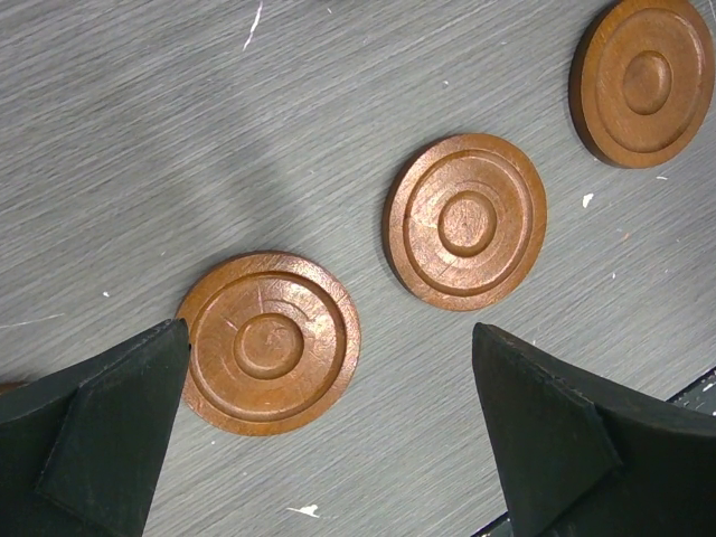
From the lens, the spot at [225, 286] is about 26.1 cm away.
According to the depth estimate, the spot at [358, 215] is 28.6 cm from the camera.
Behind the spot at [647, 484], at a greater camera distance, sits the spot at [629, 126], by 25.8 cm.
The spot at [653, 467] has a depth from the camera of 6.6 cm.
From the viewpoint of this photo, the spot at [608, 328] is 36.7 cm away.
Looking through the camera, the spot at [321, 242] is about 28.3 cm away.
